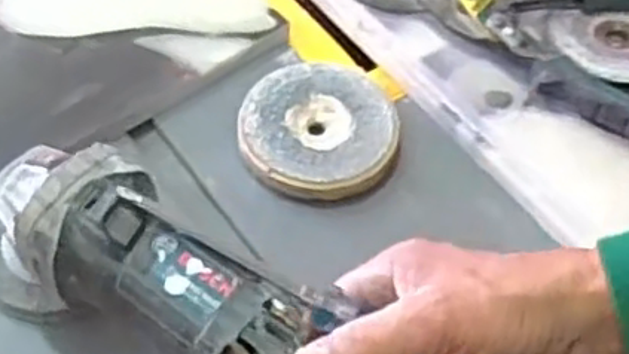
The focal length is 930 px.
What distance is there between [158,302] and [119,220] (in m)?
0.046

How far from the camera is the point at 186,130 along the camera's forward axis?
24.26 inches

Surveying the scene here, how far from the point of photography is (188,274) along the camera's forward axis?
17.49 inches

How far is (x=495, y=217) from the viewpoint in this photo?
0.590 m

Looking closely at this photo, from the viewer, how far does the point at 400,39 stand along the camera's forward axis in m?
0.638

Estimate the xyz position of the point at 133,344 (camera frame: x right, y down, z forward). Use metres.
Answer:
(-0.103, 0.095, 0.525)

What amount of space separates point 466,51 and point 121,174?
263 mm

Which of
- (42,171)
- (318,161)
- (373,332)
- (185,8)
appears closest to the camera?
(373,332)

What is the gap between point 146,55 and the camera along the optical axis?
0.632 m

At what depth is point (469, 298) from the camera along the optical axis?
0.407 m

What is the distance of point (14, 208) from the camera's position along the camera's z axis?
0.485m

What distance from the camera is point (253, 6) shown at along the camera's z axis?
2.168 feet

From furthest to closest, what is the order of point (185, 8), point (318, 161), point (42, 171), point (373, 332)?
1. point (185, 8)
2. point (318, 161)
3. point (42, 171)
4. point (373, 332)

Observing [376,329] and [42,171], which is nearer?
[376,329]

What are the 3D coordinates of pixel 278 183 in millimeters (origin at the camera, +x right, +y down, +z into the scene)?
(-23, 4, 582)

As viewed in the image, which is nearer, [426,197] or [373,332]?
[373,332]

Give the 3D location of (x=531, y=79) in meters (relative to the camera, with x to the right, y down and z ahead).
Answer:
(0.136, -0.062, 0.603)

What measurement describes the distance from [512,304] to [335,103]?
0.242 meters

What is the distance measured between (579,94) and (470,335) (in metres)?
0.242

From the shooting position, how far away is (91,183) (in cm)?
46.0

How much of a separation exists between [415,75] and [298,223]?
130 millimetres

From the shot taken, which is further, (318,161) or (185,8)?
(185,8)

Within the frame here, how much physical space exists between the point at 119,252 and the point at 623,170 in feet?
1.036
